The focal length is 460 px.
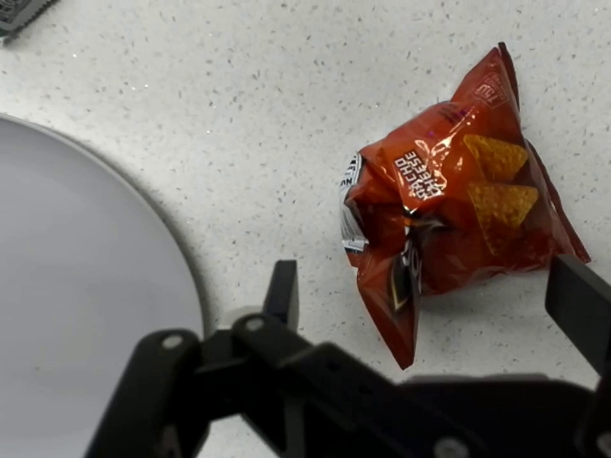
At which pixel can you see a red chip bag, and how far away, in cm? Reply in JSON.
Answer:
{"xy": [466, 191], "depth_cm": 21.9}

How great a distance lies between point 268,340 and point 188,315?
0.207 metres

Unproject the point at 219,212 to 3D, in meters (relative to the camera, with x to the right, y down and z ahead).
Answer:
(-0.053, -0.010, 0.290)

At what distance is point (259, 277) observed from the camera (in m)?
0.303

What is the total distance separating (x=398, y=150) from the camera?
0.741ft

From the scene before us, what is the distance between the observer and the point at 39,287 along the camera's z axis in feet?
1.011

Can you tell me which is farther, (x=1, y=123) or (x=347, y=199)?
(x=1, y=123)

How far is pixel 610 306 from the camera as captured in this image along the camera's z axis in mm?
117

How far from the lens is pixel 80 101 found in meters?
0.272

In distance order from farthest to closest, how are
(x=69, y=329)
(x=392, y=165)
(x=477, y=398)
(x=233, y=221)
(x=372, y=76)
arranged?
(x=69, y=329) → (x=233, y=221) → (x=372, y=76) → (x=392, y=165) → (x=477, y=398)

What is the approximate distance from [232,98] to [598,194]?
0.227 metres

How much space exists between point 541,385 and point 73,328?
30.4 centimetres

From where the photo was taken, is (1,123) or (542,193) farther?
(1,123)

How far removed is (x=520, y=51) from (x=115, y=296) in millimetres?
285

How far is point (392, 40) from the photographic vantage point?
0.253m

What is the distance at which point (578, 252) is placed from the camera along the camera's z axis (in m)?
0.259

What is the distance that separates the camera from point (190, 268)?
0.303m

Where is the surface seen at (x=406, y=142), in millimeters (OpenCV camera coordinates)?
(50, -43, 227)
